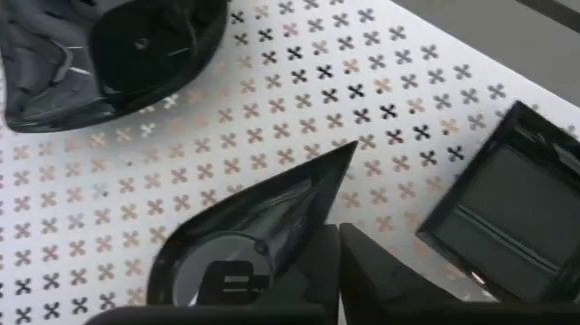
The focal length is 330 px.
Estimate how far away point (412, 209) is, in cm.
12.7
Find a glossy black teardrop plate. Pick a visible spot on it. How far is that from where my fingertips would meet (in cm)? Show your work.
Where the fingertips would meet: pixel (340, 237), depth ≈ 10.9 cm
Glossy black teardrop plate: pixel (232, 249), depth ≈ 11.6 cm
Ahead = object depth - fingertip depth = 11.6 - 10.9 = 0.7 cm
Right of the fingertips ≈ -3.8 cm
Down from the fingertips ≈ 0.6 cm
Straight-line distance = √(ahead² + right² + down²) = √(0.7² + (-3.8)² + 0.6²) = 3.9 cm
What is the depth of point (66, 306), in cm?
12.7
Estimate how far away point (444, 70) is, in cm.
13.5
